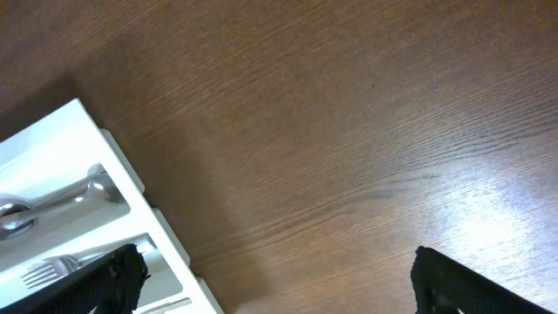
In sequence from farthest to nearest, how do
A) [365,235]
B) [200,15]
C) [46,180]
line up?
[46,180] → [365,235] → [200,15]

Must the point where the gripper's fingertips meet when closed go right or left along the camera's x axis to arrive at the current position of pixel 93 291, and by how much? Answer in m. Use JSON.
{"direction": "left", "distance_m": 0.045}

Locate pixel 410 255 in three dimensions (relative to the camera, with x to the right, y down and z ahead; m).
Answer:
(0.150, 0.112, 0.316)

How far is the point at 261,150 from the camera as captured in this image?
30.7 centimetres

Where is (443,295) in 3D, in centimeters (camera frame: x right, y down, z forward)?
(4.7, 3.9, 7.8)

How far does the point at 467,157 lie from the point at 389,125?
8.4cm

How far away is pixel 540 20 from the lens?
0.788ft

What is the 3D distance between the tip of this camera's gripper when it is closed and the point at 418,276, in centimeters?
4.7

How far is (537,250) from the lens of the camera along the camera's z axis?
0.293 metres

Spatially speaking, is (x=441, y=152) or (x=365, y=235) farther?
(x=365, y=235)

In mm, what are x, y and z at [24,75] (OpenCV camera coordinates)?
(-293, -94, 326)

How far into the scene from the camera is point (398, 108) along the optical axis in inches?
10.85

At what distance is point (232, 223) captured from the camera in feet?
1.107

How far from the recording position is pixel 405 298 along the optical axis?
0.331 meters

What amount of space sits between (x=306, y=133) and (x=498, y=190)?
0.661 feet

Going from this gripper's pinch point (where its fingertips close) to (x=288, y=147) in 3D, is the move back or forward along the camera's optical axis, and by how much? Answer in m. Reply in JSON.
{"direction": "forward", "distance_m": 0.208}

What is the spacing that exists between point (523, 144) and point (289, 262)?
0.890 ft

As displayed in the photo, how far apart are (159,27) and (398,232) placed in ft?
1.096

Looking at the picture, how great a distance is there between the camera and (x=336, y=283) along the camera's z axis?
339 millimetres

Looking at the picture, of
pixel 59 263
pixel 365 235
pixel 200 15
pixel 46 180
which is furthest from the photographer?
pixel 59 263

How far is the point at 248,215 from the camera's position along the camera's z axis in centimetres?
33.2

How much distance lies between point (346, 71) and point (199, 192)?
8.26 inches

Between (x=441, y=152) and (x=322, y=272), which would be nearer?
(x=441, y=152)

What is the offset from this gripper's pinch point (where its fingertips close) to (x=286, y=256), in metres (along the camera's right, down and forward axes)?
(0.012, 0.086, 0.244)

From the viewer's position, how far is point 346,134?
0.950 feet

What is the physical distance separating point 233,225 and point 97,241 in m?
0.183

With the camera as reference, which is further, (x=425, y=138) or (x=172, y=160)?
(x=172, y=160)
